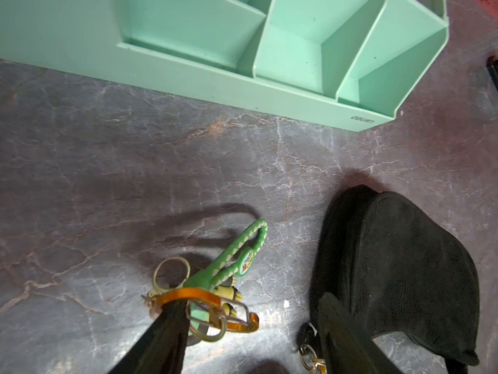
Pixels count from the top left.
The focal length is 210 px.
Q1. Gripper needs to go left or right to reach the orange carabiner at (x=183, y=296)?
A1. Left.

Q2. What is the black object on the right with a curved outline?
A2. It is a small black fabric pouch.

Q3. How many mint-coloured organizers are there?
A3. There is one mint-coloured organizer.

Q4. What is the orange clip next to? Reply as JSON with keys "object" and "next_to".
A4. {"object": "orange clip", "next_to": "green strap"}

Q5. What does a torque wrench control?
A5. How tightly a fastener is turned

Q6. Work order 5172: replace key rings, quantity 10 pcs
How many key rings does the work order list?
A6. The work order lists 10 pcs.

